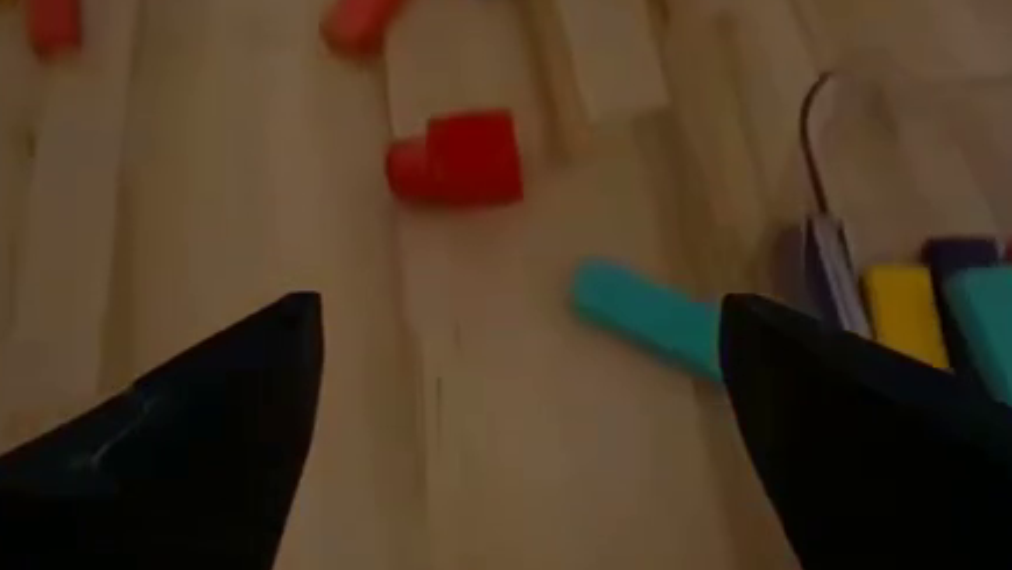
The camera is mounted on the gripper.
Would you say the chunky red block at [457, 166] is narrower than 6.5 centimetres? yes
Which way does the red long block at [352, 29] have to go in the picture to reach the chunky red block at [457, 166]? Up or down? down
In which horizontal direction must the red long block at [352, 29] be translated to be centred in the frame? right
